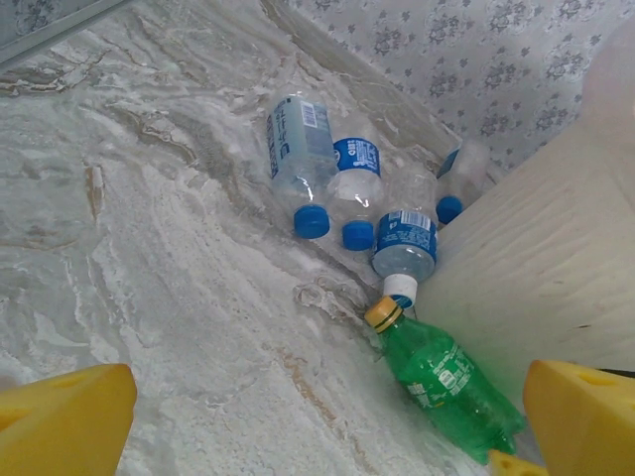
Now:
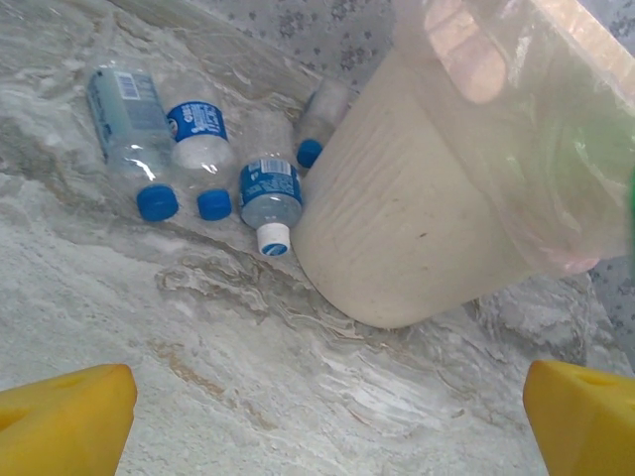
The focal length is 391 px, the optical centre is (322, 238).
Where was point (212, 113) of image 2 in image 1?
[373, 151]
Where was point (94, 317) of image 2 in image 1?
[239, 312]
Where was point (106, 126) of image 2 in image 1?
[285, 145]
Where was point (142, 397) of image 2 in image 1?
[264, 400]
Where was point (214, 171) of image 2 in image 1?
[366, 204]
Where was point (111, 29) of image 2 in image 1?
[293, 66]
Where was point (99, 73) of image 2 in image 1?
[288, 100]
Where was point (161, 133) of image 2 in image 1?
[329, 160]
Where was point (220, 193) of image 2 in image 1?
[366, 226]
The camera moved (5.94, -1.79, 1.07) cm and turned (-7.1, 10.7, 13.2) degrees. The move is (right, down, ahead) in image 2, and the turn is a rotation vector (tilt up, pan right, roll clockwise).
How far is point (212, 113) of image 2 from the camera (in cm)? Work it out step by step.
Same point in image 1: (373, 151)
Lens distortion: small
With the camera's turn undone = (373, 151) rotated by (7.1, -10.7, -13.2) degrees = (273, 98)
Shift in x = 273 - 212 = 61 px
Pixels from centre = 273 - 322 = -49 px
Depth = (focal length * move right - pixels from centre * move ahead) / shift = (391 * 5.94 - (-49) * 1.07) / 61 = (2322.54 - (-52.43)) / 61 = 2374.97 / 61 = 38.9 cm
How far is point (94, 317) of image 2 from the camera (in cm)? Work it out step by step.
Same point in image 1: (239, 312)
Lens distortion: small
With the camera's turn undone = (239, 312) rotated by (7.1, -10.7, -13.2) degrees = (176, 292)
Shift in x = 176 - 94 = 82 px
Pixels from centre = 176 - 322 = -146 px
Depth = (focal length * move right - pixels from centre * move ahead) / shift = (391 * 5.94 - (-146) * 1.07) / 82 = (2322.54 - (-156.22)) / 82 = 2478.76 / 82 = 30.2 cm
